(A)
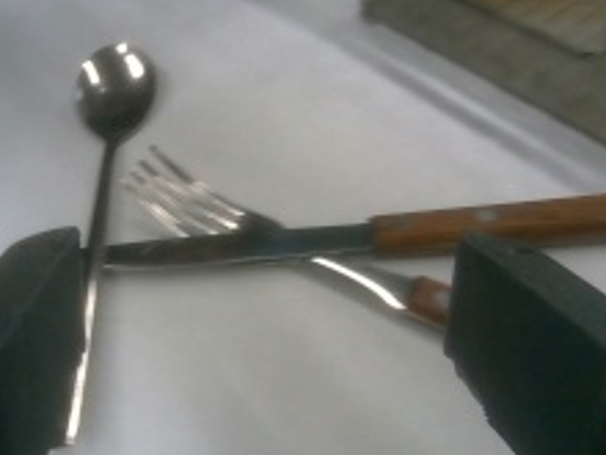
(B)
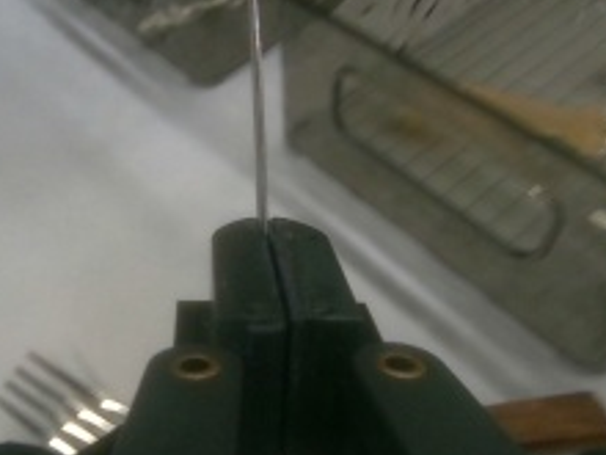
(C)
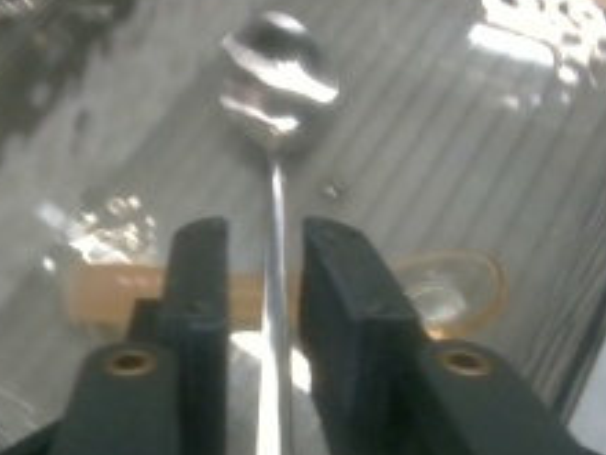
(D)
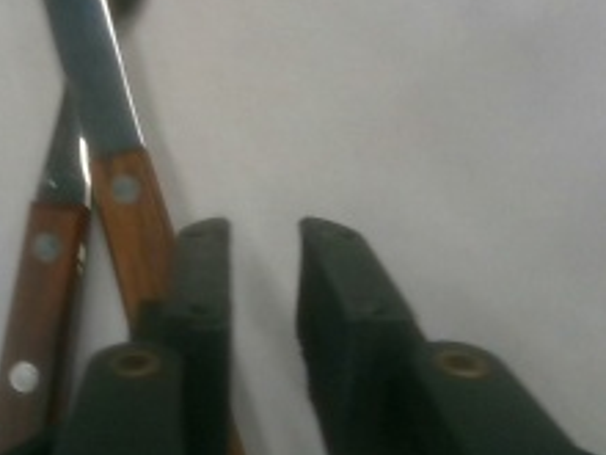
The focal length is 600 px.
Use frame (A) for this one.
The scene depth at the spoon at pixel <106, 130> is 24.7 cm.
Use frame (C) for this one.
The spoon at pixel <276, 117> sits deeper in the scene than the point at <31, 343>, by 4.3 cm.
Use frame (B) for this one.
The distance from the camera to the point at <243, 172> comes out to 25.4 cm.
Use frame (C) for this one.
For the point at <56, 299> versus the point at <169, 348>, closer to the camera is the point at <169, 348>.
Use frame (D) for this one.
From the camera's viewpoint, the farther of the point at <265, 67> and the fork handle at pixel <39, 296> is the point at <265, 67>.
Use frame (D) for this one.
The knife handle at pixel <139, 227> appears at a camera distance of 11.4 cm.
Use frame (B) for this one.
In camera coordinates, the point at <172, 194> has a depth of 24.7 cm.
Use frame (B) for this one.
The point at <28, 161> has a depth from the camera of 25.7 cm.
